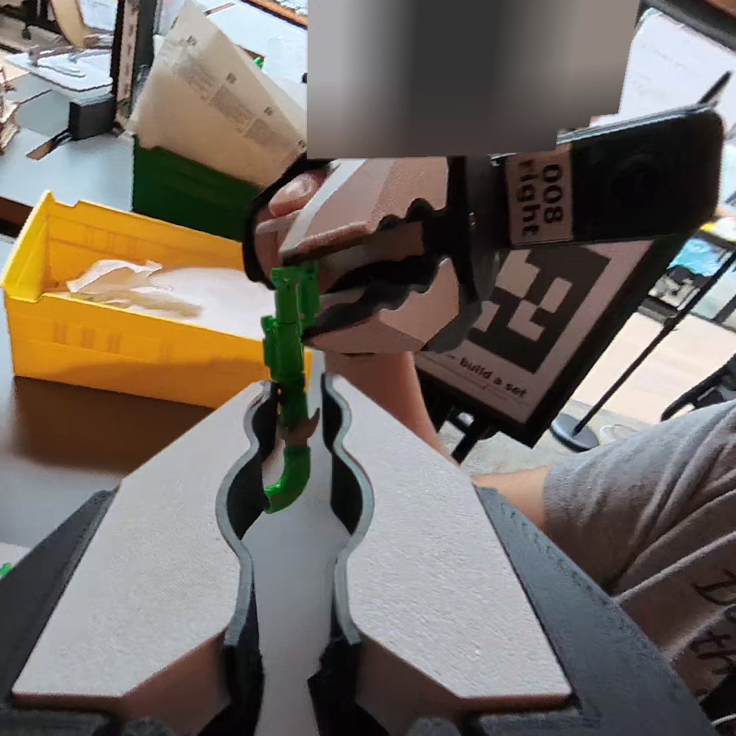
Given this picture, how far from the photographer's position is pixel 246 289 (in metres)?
0.644

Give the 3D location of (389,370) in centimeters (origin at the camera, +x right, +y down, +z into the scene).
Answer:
(0.9, 0.3, 33.4)

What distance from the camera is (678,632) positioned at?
1.129 ft

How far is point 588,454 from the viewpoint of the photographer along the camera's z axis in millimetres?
429

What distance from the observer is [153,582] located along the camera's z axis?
0.236 ft

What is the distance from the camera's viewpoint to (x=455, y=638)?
0.069m

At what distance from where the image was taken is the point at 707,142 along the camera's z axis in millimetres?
222

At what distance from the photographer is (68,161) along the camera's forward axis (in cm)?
87.3

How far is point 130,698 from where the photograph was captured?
0.187 feet

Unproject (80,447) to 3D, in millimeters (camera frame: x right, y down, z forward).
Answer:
(-257, 71, 458)

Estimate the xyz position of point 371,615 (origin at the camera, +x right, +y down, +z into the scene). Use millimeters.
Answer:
(0, 33, 70)

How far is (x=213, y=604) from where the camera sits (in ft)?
0.228

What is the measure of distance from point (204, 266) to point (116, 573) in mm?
644
